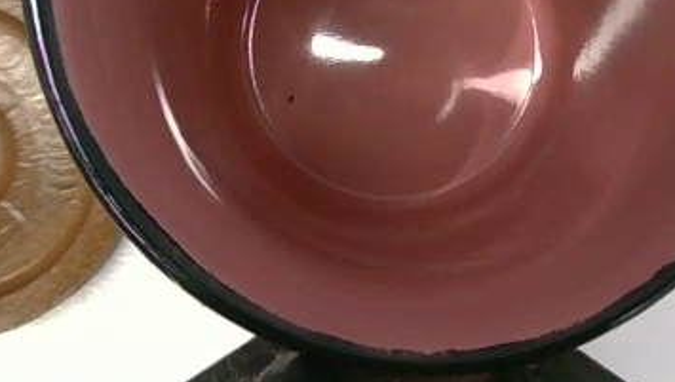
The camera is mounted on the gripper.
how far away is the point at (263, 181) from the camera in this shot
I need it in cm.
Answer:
12.3
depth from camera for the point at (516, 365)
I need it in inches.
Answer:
3.7
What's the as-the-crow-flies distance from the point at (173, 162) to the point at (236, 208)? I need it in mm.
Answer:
11
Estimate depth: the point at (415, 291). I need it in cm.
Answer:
10.4
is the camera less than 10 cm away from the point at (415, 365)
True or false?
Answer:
True
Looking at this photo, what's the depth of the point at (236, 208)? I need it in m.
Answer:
0.107
